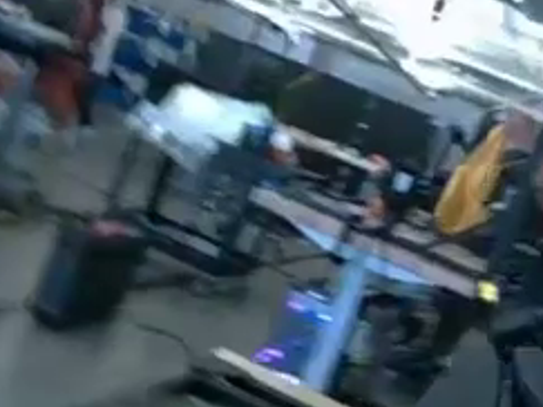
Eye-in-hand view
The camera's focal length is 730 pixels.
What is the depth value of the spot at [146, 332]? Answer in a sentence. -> The photo places the spot at [146, 332] at a depth of 3.30 meters.
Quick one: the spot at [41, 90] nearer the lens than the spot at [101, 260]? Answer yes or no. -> no
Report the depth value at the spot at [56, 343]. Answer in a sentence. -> The z-distance from the camera to the spot at [56, 343] is 2.88 meters.
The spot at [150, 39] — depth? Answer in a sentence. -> The z-distance from the camera to the spot at [150, 39] is 5.16 meters.
